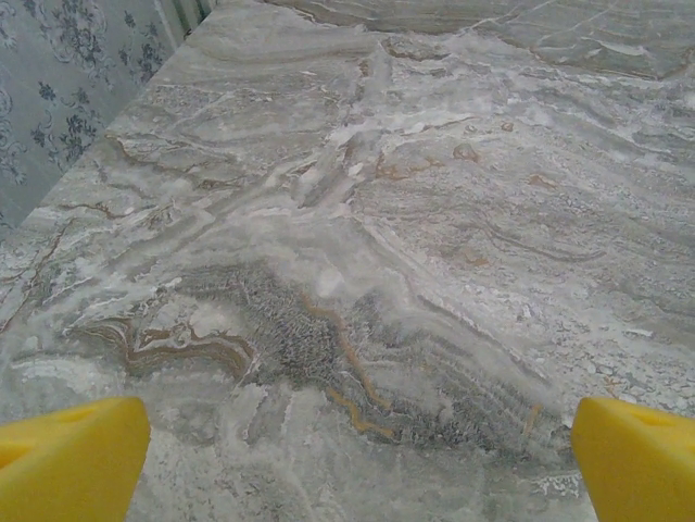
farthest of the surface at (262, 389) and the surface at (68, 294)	The surface at (68, 294).
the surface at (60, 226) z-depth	0.228 m.
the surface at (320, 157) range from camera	0.243 m.
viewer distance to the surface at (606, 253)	0.185 m.
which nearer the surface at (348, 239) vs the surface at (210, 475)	The surface at (210, 475).
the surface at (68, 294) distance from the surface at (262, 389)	0.111 m.
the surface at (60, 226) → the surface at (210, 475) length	0.166 m.
